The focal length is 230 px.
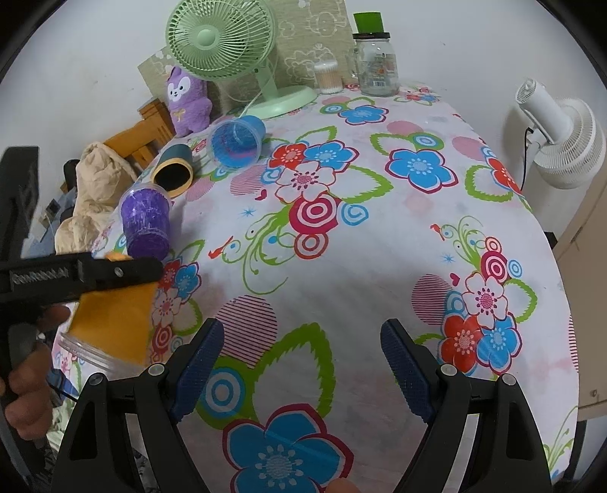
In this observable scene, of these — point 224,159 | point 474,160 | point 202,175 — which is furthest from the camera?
point 202,175

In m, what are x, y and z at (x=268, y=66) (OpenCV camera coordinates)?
(-0.071, -0.409, 0.364)

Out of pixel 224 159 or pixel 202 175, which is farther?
pixel 202 175

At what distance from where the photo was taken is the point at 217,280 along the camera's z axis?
0.20 metres

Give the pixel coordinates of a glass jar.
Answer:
(374, 57)

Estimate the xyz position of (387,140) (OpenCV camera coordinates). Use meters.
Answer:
(0.111, -0.154, 0.260)

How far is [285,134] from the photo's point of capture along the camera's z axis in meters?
0.34

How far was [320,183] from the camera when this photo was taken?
0.781ft

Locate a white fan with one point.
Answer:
(562, 137)

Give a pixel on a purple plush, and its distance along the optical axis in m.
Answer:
[188,99], 0.433 m

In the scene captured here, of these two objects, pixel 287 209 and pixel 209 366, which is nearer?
pixel 209 366

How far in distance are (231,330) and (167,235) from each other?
14.2 cm

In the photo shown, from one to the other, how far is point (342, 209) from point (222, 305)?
0.14 metres

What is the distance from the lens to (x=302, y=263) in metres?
0.19

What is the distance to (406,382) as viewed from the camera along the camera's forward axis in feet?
0.26

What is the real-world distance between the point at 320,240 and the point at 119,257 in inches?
6.48

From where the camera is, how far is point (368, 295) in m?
0.16

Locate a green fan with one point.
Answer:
(228,42)

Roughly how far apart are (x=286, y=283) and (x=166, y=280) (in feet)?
0.45

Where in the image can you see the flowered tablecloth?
[342,266]

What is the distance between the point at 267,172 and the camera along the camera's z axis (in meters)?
0.28

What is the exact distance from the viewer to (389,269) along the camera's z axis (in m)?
0.16
